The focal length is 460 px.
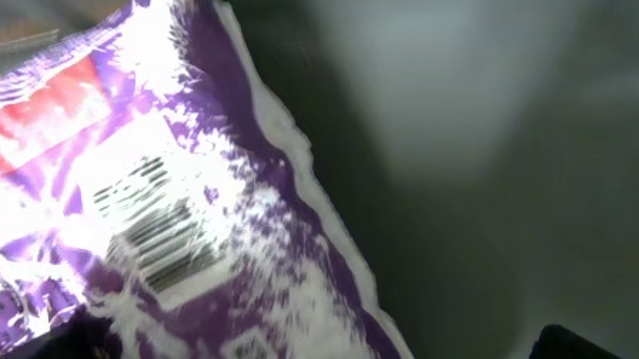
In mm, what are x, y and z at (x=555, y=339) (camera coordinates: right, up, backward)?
(45, -31, -89)

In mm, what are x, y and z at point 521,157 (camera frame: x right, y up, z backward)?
(54, 6, -126)

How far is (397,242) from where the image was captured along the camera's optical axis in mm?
127

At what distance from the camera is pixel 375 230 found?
12.6 cm

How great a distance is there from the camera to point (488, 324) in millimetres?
131

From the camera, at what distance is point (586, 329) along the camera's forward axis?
13.4 cm

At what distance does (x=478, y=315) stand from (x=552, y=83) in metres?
0.066

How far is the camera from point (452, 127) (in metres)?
0.123

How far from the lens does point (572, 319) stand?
0.133 metres

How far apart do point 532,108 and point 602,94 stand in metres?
0.020

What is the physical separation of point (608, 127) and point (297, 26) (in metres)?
0.088

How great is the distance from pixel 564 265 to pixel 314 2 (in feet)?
0.325

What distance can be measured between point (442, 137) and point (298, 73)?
41 mm

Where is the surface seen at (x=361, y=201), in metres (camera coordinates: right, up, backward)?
(0.011, -0.006, -0.124)

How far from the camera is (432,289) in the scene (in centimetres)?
12.9

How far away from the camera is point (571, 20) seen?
0.400 feet

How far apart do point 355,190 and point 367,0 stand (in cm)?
4.8

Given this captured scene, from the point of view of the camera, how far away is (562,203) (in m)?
0.129
